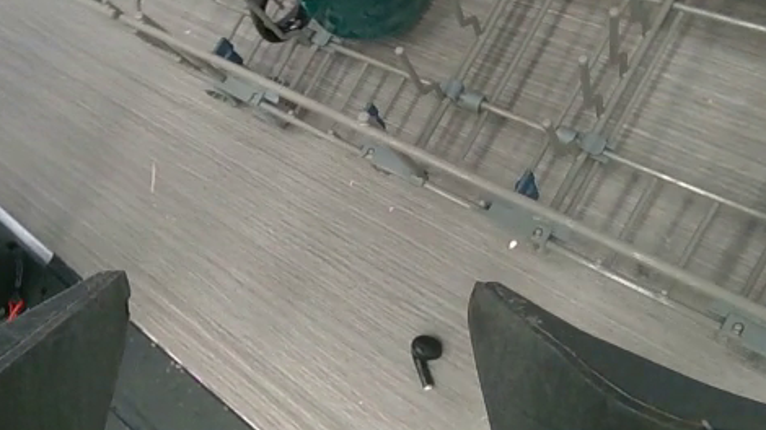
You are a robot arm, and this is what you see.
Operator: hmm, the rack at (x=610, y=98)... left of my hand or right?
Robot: right
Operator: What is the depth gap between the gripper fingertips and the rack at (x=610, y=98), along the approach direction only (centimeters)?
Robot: 21.2 cm
